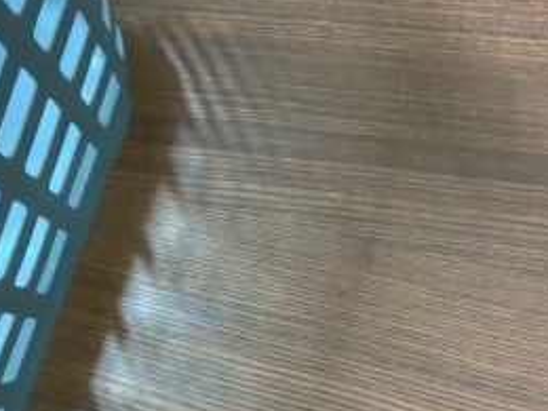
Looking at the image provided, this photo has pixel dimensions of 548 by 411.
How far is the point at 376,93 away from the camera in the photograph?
323 mm

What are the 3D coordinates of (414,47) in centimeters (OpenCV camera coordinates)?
(6.4, -7.3, 32.6)

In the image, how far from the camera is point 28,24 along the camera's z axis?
0.754ft

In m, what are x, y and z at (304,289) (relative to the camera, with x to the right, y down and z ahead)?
(0.013, 0.037, 0.302)

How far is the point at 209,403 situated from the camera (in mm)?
294

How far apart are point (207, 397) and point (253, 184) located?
0.10m

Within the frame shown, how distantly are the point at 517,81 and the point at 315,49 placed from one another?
3.65 inches

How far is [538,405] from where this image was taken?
0.28 metres

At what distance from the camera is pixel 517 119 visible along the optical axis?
309 mm

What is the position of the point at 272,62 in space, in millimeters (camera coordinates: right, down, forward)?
(-1, -69, 336)

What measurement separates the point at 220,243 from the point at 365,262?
6.6 cm

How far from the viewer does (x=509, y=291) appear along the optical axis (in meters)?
0.29

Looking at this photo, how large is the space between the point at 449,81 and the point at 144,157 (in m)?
0.15

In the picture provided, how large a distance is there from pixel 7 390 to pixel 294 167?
0.518 feet

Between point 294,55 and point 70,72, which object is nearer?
point 70,72

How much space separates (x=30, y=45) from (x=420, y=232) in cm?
17.6

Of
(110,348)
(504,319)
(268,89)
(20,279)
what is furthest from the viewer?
(268,89)

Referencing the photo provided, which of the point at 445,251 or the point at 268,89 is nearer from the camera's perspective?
the point at 445,251

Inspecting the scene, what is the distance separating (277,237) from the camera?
311mm

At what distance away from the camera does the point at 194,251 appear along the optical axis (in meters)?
0.32

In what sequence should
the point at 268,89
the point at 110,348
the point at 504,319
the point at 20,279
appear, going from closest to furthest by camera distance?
1. the point at 20,279
2. the point at 504,319
3. the point at 110,348
4. the point at 268,89

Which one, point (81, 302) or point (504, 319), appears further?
point (81, 302)

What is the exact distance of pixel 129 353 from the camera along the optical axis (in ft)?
1.00
